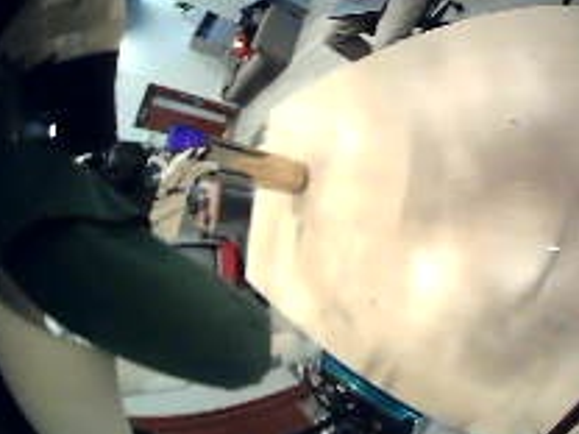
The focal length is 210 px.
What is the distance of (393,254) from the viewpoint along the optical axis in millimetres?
339

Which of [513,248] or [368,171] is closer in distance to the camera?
[513,248]

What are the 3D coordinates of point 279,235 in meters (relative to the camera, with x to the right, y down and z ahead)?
(-0.033, 0.059, 0.692)

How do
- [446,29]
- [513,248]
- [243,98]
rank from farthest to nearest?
[243,98] → [446,29] → [513,248]

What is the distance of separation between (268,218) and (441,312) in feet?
2.047

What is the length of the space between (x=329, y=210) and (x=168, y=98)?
3987mm

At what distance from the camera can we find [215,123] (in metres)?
3.618

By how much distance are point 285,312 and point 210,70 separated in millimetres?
4359

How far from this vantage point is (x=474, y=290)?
213 mm

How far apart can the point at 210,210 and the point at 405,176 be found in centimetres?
153.8

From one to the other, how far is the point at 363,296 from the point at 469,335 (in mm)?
211

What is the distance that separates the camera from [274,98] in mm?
2557

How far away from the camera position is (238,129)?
375.3 centimetres

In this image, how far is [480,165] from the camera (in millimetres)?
215

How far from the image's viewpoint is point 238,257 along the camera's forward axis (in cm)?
179.7

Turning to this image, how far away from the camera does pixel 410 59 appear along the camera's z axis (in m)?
0.315

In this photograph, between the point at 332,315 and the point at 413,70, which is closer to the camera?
the point at 413,70

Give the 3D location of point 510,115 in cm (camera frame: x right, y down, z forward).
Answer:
(30.9, -14.6, 16.7)

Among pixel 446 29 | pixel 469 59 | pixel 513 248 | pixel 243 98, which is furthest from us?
pixel 243 98

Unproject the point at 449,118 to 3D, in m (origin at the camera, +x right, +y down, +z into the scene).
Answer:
(0.258, -0.165, 0.255)

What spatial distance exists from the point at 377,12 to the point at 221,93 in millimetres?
3748

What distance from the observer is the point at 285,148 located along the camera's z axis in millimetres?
724

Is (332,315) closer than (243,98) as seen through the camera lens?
Yes
